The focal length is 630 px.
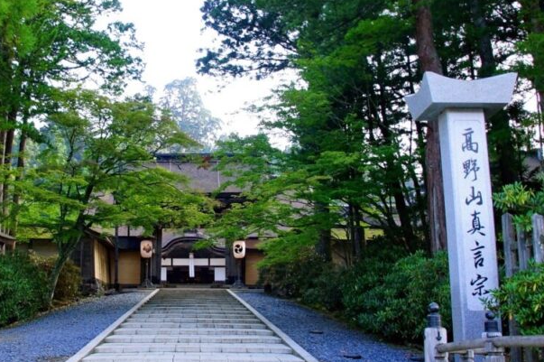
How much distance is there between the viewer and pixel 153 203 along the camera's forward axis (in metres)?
16.0

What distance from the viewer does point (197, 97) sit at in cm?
6980

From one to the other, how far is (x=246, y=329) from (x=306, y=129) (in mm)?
5047

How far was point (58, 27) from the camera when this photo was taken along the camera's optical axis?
15.5m

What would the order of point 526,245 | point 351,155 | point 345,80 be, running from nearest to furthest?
point 526,245 < point 351,155 < point 345,80

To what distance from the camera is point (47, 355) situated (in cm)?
965

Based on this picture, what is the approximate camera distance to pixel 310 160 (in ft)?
46.4

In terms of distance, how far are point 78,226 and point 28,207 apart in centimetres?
173

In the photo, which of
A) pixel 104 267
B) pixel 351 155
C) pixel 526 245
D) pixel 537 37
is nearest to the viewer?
pixel 526 245

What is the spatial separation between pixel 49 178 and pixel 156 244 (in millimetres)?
15076

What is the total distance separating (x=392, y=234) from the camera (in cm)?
1511

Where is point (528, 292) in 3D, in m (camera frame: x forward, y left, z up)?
(6.04, -2.30, -1.02)

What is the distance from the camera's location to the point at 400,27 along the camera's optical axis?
11.8 meters

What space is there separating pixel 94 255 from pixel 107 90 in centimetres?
1028

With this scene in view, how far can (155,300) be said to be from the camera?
20136 millimetres

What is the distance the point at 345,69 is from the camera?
15.5 metres

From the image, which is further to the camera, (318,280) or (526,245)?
(318,280)

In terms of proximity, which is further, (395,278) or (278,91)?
(278,91)

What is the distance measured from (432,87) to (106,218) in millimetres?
10338

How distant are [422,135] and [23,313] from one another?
32.8 feet

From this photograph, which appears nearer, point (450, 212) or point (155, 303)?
point (450, 212)

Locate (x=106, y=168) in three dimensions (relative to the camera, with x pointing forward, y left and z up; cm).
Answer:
(1525, 408, 31)

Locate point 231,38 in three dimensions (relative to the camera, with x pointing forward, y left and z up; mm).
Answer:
(20572, 1344, 4664)
